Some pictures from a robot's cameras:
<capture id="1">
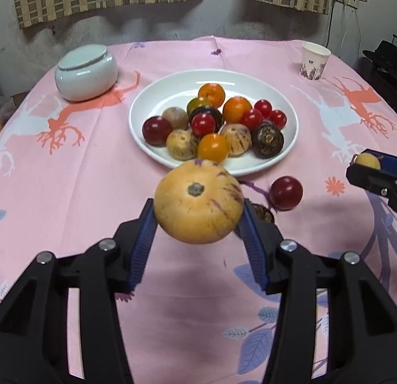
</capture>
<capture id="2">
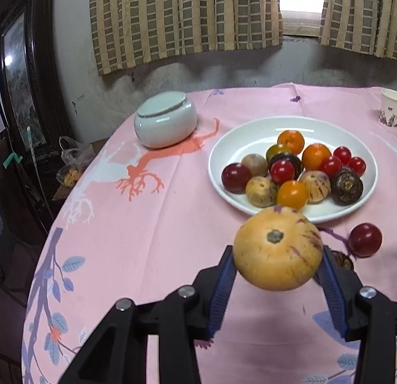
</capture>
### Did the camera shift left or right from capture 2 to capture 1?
right

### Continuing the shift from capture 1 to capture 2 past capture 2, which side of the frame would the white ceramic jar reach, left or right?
right

